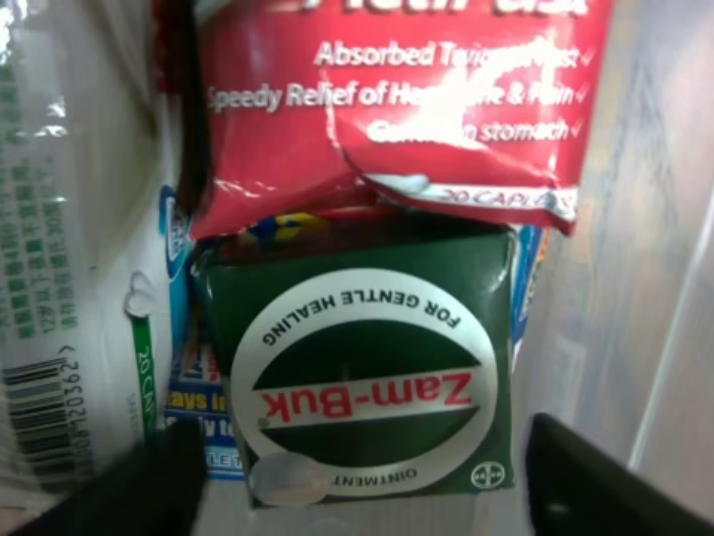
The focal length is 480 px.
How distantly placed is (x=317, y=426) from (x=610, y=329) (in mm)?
105

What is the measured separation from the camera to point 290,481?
10.6 cm

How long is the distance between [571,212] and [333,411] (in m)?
0.060

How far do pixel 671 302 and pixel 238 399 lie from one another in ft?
0.439

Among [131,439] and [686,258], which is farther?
[686,258]

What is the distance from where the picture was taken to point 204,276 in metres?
0.091

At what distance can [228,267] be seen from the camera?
0.296ft

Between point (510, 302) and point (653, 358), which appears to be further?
point (653, 358)

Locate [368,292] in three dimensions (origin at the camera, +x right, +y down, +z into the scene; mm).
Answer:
(2, 5, 91)

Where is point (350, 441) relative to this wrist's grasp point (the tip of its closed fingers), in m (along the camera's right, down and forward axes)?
(0.000, 0.003, 0.007)

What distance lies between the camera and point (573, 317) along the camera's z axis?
153 mm

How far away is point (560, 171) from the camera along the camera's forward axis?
7.5 cm

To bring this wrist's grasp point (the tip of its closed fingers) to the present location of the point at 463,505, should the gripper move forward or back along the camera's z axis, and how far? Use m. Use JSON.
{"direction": "forward", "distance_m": 0.085}

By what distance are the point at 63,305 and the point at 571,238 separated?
13.2cm

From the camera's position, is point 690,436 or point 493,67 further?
point 690,436

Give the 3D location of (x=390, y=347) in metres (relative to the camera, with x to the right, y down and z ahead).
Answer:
(0.007, 0.016, 0.095)

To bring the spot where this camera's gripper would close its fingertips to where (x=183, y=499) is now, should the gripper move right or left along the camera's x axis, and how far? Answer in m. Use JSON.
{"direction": "left", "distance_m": 0.030}

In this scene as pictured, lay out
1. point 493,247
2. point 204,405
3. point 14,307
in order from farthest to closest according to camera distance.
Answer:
point 204,405, point 493,247, point 14,307

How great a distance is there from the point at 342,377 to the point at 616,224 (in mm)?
98

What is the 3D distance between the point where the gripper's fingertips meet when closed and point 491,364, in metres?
0.032

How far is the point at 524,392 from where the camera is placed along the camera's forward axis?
16.3 cm

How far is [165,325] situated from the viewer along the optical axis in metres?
0.085

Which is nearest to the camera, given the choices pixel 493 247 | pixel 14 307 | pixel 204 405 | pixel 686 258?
pixel 14 307

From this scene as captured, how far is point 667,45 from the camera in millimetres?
126

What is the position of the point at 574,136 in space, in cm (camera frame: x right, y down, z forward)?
(3.4, -2.0, 7.4)

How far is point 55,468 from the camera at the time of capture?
73 mm

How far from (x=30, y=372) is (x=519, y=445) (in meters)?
0.153
